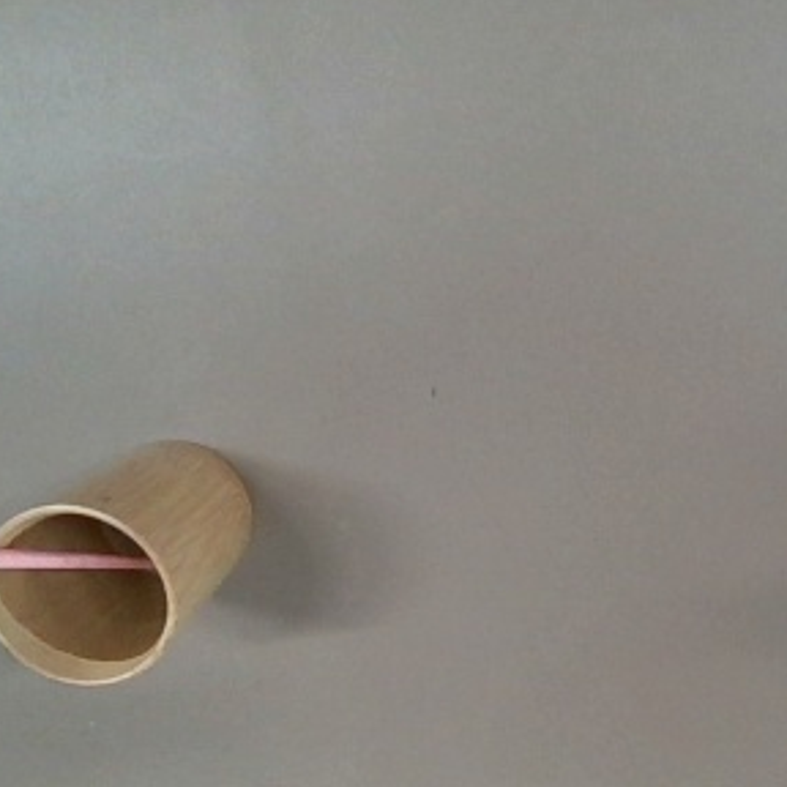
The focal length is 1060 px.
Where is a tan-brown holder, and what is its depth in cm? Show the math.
Location: (173, 504)
Opposite edges: (79, 486), (164, 645)
Size in the image = √((164 - 79)² + (645 - 486)²) = 180 px
True size ≈ 8.0 cm
Distance = focal length · true size / size in the image = 1060 · 8.0 / 180 = 47.1 cm
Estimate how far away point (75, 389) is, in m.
0.536
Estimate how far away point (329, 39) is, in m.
0.492
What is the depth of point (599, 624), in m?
0.570
